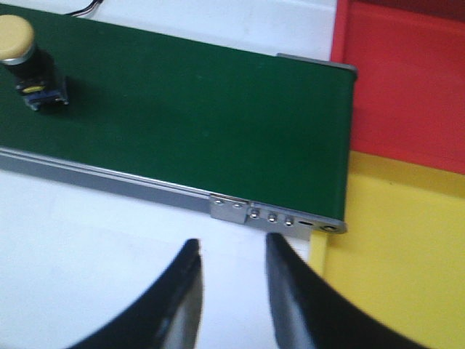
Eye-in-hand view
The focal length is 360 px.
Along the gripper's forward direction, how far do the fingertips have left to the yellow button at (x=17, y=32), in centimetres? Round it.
17
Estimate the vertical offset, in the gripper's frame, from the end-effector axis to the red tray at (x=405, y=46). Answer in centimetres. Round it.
5 up
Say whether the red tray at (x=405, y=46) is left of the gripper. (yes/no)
No
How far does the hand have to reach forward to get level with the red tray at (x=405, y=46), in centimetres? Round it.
37
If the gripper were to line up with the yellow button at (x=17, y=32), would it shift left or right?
left
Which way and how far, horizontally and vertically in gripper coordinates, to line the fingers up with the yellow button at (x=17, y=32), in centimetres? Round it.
16 to the left, 7 up
